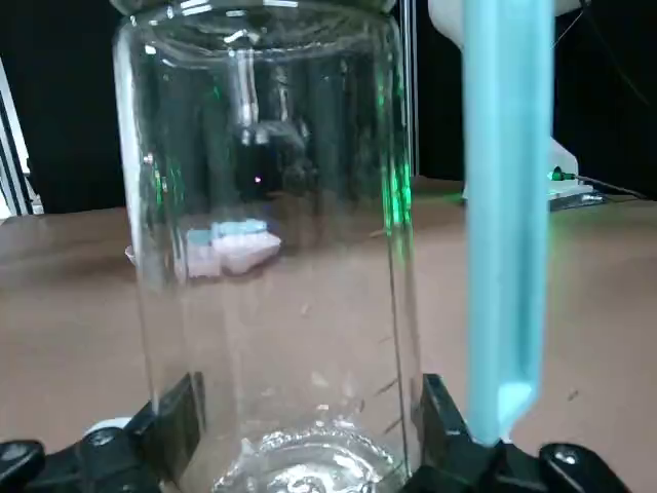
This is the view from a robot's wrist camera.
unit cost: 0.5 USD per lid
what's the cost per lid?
0.5 USD
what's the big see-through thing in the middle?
It's a clear glass jar.
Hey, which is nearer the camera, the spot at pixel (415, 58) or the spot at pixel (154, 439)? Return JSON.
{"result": "spot at pixel (154, 439)"}
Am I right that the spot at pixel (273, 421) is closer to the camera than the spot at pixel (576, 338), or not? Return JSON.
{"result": true}
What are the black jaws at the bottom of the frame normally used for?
They're normally used for gripping and holding objects.
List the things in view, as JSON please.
["clear glass jar", "light-blue plastic piece", "black gripper fingers", "brown tabletop", "pink and blue item behind the glass", "white device with a green light", "black backdrop"]
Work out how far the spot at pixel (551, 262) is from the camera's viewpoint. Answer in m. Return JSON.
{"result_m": 0.382}
